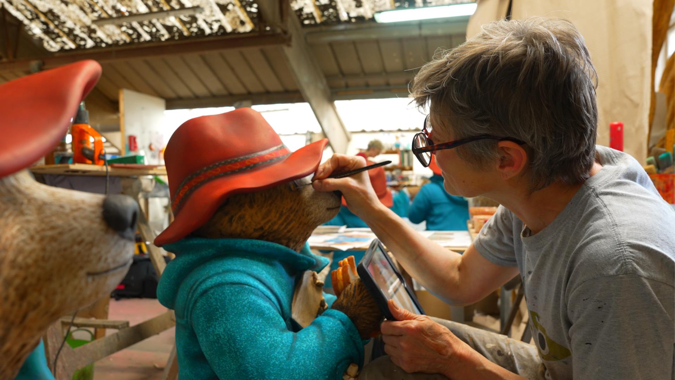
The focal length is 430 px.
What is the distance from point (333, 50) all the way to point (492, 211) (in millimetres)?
5401

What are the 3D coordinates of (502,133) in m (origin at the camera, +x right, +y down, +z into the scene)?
(0.40, -0.14, 1.04)

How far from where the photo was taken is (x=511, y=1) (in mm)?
2164

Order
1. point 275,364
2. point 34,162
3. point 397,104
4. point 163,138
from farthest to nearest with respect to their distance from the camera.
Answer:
1. point 397,104
2. point 163,138
3. point 275,364
4. point 34,162

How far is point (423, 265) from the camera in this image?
156cm

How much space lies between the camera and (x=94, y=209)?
0.56 meters

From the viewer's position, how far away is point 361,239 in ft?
9.05

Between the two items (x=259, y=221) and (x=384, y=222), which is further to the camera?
(x=384, y=222)

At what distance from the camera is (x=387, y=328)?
1093 mm

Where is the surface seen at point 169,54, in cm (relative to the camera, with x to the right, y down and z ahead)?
(-264, -214, 684)

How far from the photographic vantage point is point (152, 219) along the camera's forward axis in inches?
274

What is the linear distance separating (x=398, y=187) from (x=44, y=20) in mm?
6778

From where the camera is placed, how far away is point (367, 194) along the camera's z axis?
1.46 meters

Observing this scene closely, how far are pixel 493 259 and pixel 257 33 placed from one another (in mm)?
6104

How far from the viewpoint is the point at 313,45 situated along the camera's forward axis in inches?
293

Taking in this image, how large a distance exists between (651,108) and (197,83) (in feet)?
25.0

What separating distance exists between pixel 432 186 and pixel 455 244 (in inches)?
52.7

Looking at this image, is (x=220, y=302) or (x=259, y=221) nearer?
(x=220, y=302)

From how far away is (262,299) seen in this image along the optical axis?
0.97 meters

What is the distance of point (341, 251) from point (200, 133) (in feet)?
6.82

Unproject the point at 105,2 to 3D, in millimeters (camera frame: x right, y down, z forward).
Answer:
(-3631, -2942, 6801)

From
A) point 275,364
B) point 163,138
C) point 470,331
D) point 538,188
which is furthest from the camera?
point 163,138

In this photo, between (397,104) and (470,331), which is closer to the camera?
(470,331)
